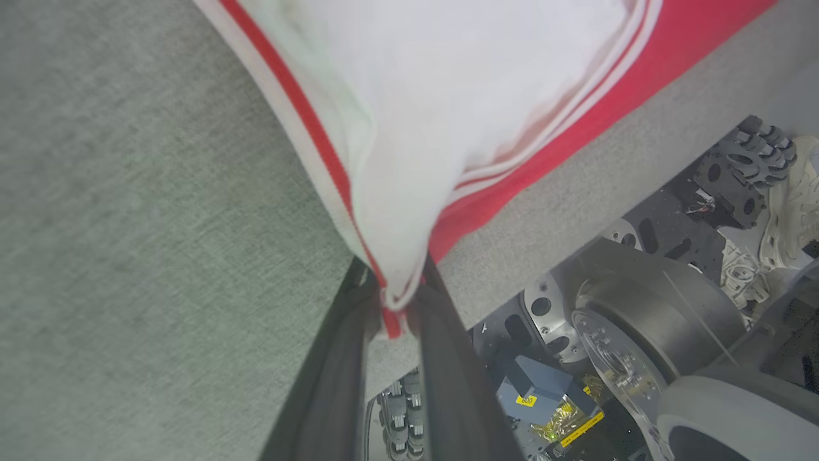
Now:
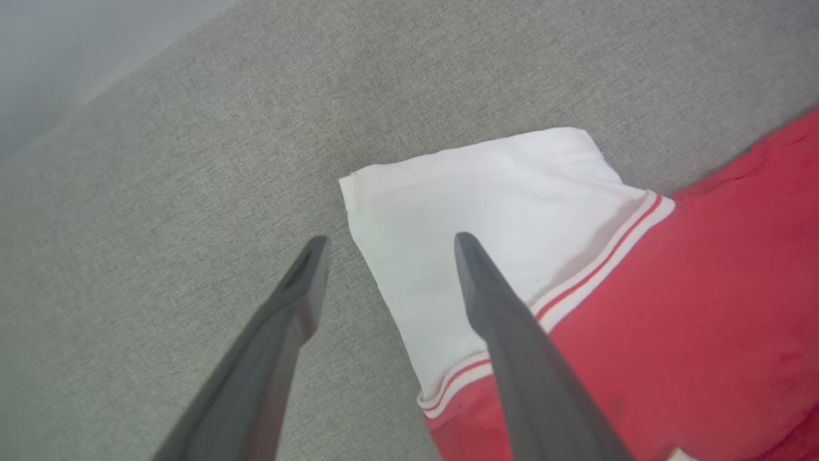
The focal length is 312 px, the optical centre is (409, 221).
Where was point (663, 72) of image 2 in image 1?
out of view
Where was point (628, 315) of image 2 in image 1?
out of view
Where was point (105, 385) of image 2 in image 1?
out of view
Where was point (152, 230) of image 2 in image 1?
out of view
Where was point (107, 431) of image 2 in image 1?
out of view
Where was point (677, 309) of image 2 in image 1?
out of view
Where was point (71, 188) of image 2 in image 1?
out of view
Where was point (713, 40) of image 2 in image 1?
out of view
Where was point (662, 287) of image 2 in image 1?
out of view
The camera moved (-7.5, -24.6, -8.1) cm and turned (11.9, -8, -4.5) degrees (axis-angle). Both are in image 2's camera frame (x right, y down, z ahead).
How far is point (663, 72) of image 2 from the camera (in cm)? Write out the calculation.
Same point in image 1: out of view, so can't triangulate
Depth ≈ 17.0 cm
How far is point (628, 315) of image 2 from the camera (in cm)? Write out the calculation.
Same point in image 1: out of view, so can't triangulate
Depth ≈ 16.9 cm
